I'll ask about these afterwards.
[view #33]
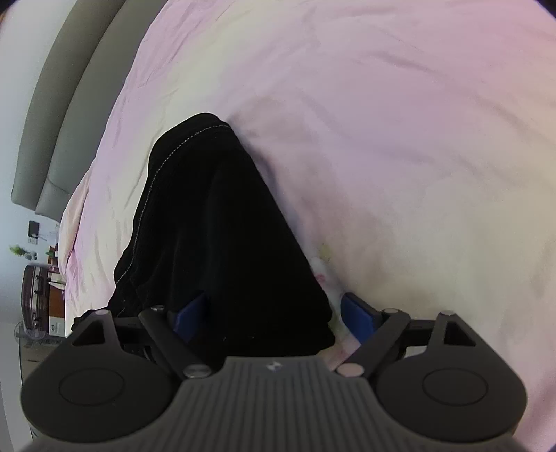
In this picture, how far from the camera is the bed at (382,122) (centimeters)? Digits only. 15
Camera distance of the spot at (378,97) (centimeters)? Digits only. 16
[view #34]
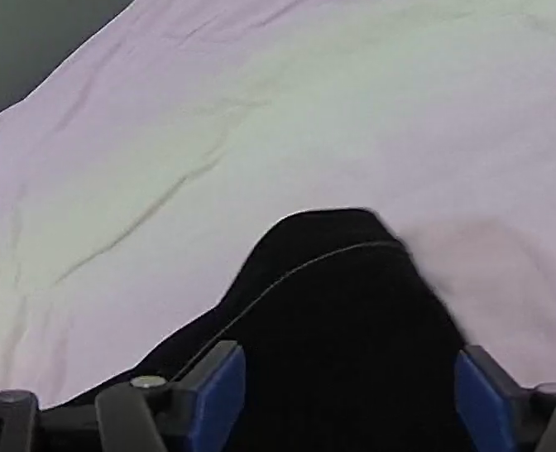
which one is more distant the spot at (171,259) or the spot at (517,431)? spot at (171,259)
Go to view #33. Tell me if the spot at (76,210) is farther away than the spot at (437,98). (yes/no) Yes
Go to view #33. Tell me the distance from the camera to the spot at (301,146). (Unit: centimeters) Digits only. 19
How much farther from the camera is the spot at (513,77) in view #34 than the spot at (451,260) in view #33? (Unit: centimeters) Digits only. 26
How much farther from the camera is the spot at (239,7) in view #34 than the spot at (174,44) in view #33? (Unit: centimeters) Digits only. 24
